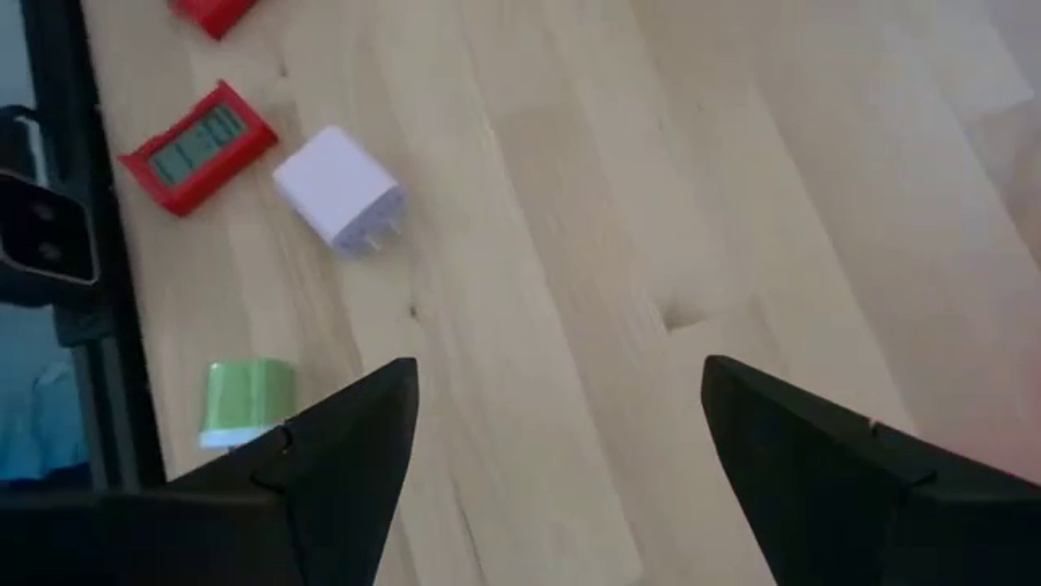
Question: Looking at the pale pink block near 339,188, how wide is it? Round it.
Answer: About 5 cm.

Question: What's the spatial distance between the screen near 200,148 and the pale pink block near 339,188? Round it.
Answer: About 8 cm.

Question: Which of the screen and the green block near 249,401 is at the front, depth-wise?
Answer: The green block.

